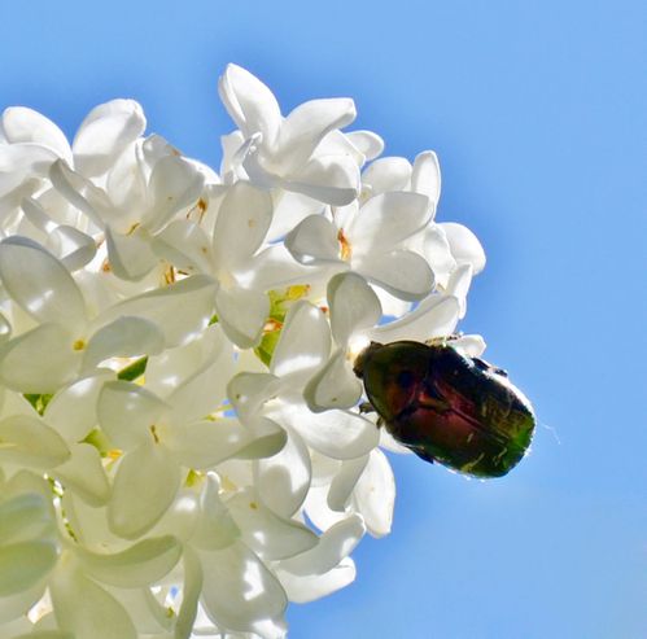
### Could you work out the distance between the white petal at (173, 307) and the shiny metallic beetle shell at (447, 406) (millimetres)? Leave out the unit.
29

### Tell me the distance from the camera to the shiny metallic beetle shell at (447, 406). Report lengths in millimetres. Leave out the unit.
191

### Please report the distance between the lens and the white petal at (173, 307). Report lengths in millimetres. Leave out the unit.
180

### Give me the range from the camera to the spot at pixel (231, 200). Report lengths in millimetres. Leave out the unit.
188

